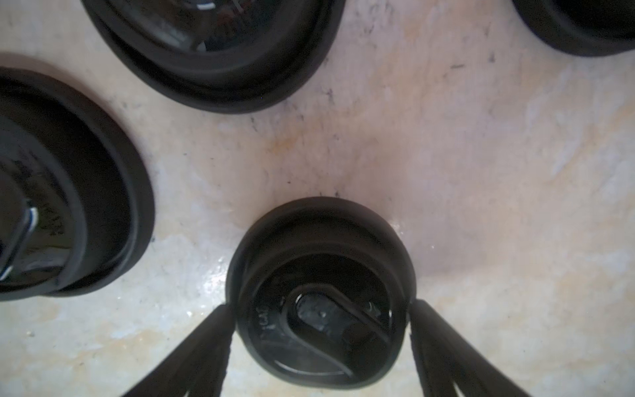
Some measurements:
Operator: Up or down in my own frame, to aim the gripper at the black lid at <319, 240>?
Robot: up
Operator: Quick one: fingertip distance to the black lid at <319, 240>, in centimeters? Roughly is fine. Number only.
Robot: 4
